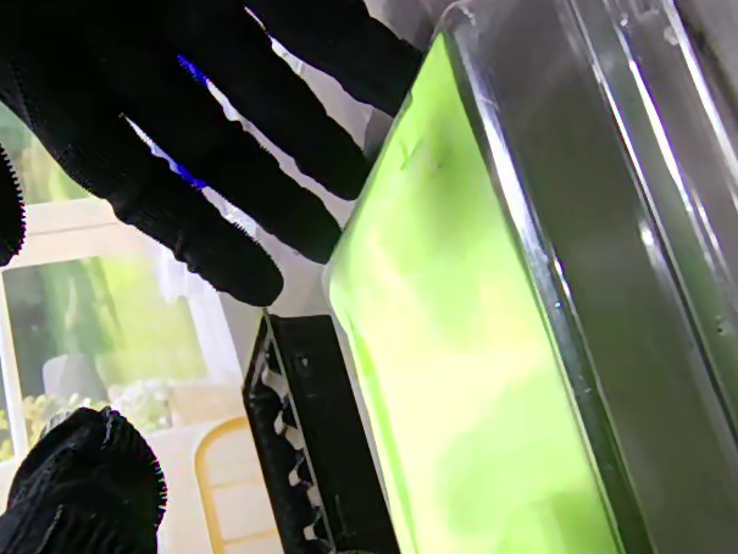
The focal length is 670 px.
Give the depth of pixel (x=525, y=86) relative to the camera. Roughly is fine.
12 cm

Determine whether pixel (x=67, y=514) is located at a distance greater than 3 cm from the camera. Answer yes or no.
yes

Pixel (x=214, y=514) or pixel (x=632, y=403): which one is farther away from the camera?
pixel (x=214, y=514)

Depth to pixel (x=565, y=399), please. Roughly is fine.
11 cm

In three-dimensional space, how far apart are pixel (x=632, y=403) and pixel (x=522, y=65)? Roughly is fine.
6 cm

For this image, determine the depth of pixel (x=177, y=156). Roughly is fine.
22 cm

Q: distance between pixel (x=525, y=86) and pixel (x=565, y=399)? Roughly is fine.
6 cm

